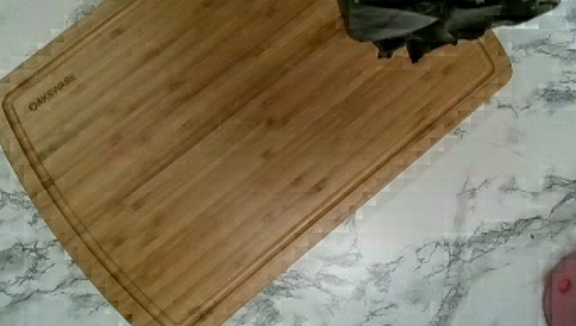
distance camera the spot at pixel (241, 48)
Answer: Maybe 480mm.
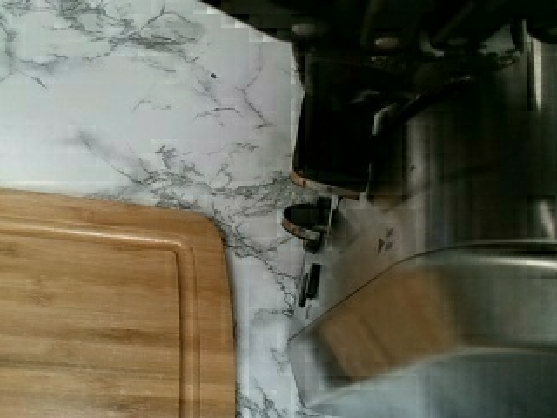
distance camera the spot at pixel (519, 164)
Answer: Maybe 133mm.
